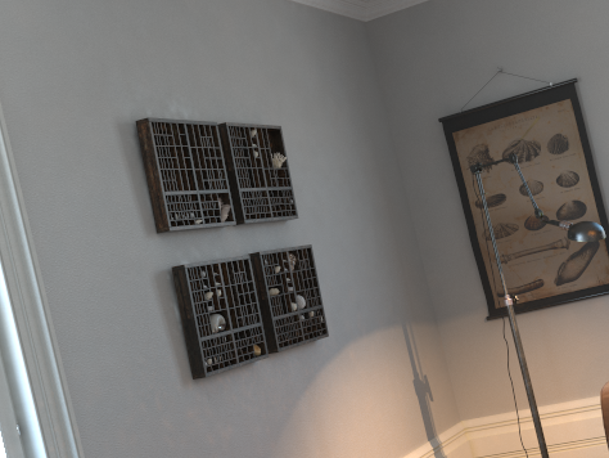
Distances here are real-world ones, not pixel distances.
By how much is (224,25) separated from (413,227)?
186 cm

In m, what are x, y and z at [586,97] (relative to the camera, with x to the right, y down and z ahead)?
(1.47, -0.69, 5.88)

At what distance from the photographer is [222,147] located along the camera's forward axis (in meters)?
4.66

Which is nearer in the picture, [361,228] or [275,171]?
[275,171]

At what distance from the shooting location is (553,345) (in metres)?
6.03

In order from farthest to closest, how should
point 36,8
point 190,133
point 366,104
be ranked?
point 366,104
point 190,133
point 36,8

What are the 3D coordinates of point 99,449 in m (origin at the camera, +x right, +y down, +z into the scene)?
(-0.64, 0.69, 3.63)

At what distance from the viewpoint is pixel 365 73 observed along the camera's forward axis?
6.26 m

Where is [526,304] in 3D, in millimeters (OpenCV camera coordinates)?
(1191, 404, 6047)

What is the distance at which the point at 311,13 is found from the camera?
5.82 metres

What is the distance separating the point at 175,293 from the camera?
13.7 ft

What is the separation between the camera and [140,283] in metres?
4.02

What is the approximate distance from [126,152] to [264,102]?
1.14m

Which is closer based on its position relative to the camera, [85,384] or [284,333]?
[85,384]

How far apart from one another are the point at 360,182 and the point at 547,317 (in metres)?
1.26

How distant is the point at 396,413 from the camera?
5580mm

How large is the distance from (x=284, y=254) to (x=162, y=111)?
2.73 feet

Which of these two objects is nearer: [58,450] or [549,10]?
[58,450]

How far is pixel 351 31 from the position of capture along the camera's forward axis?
6.22m

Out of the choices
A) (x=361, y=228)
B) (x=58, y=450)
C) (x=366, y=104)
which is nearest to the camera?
(x=58, y=450)

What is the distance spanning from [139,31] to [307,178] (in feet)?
4.08

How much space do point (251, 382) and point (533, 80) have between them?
8.21ft

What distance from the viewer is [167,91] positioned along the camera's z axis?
447 centimetres
